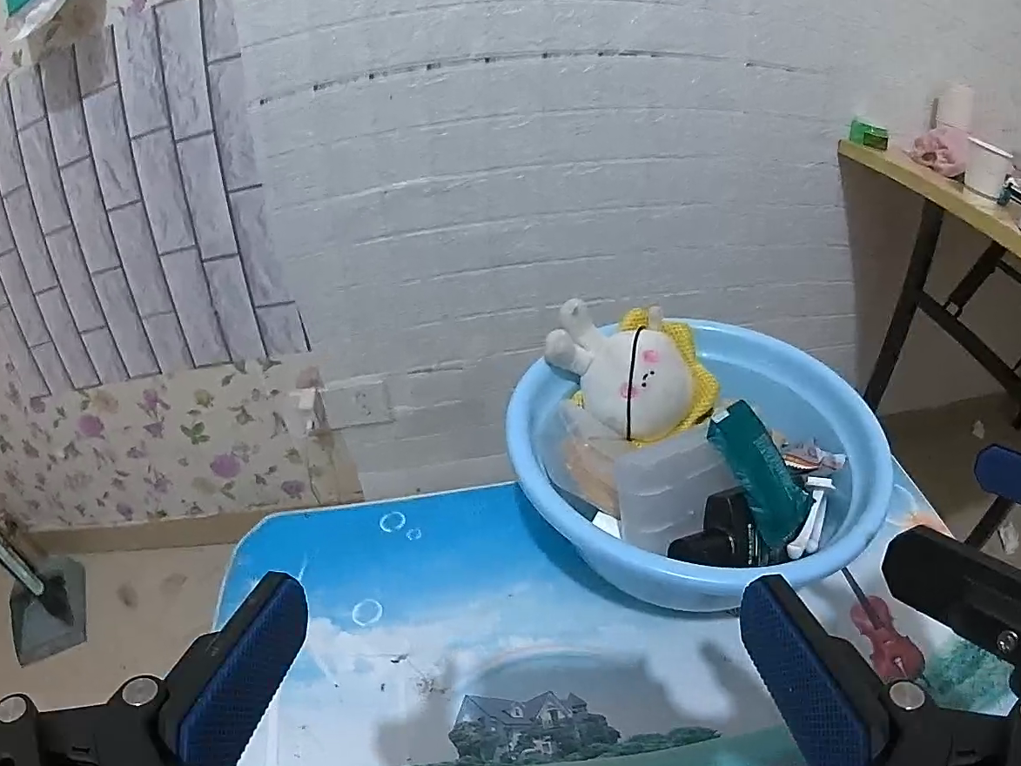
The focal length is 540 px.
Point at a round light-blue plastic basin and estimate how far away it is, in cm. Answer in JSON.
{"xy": [795, 394], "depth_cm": 37.5}
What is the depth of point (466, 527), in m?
0.390
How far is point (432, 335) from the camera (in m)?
0.820
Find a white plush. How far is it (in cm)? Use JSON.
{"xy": [650, 406], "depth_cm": 35.8}
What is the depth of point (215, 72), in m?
0.497
